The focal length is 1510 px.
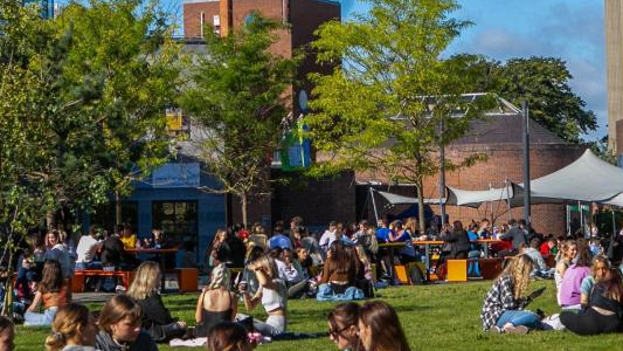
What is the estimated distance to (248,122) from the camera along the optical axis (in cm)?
5677

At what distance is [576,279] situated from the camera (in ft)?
67.6

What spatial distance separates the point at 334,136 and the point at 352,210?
1465 cm

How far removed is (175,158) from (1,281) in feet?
104

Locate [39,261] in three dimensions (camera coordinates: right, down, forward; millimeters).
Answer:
(-5300, 1667, 29662)

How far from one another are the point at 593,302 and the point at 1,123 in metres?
9.65

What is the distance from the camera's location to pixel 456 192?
52.5 metres

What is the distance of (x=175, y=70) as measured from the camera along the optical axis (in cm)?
5118

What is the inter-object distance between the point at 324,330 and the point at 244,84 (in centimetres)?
3693

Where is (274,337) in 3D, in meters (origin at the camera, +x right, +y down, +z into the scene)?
(-0.48, 2.07, 19.43)

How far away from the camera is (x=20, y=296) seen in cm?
2901

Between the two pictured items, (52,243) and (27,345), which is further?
(52,243)

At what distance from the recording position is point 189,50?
57550 mm

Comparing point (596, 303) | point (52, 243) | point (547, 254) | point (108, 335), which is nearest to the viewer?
point (108, 335)

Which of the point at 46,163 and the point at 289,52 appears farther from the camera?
the point at 289,52

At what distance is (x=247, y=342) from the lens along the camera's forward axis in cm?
994

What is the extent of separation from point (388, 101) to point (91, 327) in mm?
41471

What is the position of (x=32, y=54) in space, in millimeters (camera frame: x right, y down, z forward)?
(-6050, -2626, 32809)

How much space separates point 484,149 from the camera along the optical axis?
74.9 m

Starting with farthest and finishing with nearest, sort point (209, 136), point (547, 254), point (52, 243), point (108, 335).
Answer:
point (209, 136) → point (547, 254) → point (52, 243) → point (108, 335)

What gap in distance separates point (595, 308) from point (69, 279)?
30.0ft

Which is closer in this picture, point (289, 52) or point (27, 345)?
point (27, 345)

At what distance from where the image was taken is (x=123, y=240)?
39113 millimetres
